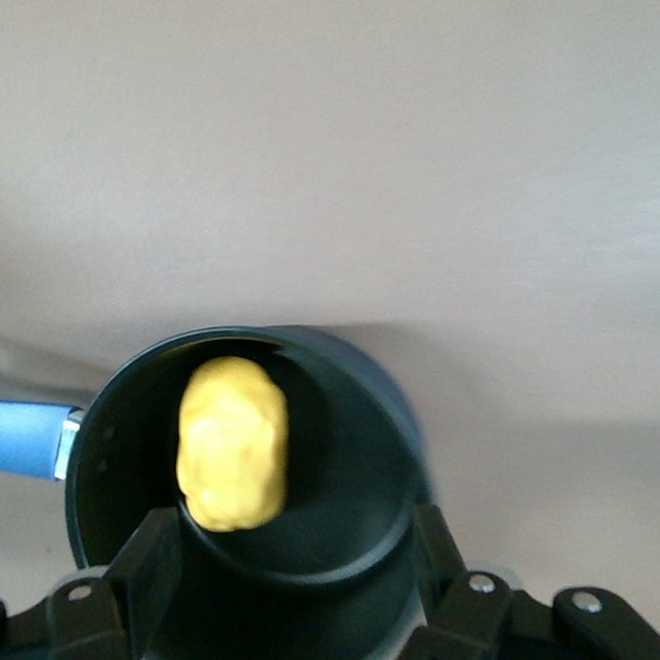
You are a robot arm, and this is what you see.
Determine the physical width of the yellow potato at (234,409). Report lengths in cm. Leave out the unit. 5.1
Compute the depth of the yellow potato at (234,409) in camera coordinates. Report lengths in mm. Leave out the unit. 253
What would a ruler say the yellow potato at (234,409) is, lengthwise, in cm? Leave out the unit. 8.5
